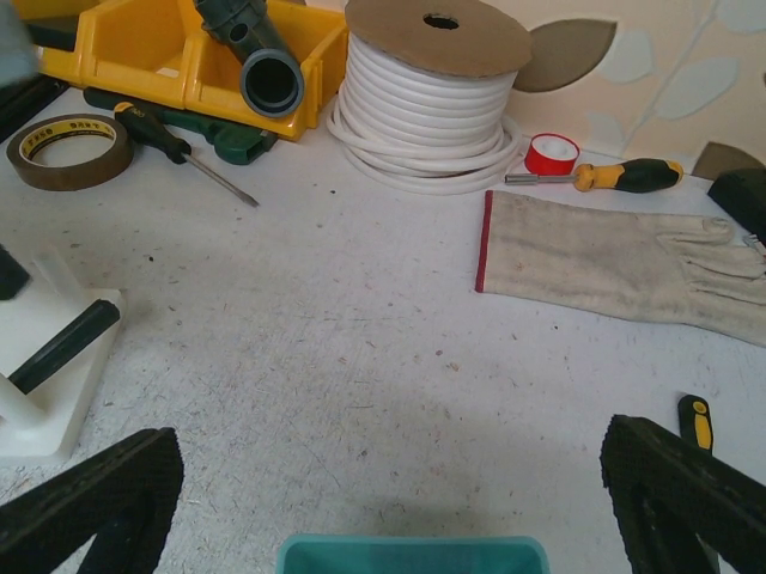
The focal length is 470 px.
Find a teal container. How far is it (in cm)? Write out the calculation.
Location: (304, 553)
Edges: (279, 554), (545, 554)
Span in the image = 545 - 279 = 266 px
Real span ≈ 10.6 cm
Depth = focal length · real span / span in the image = 470 · 10.6 / 266 = 18.7 cm
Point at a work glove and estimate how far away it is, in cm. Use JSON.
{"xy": [655, 268], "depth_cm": 37.0}
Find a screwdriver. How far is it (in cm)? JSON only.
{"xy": [141, 124], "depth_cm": 44.2}
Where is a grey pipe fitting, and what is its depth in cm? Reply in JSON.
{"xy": [272, 86], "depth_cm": 43.3}
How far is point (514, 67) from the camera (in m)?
0.391
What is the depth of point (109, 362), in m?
0.303
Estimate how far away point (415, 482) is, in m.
0.271
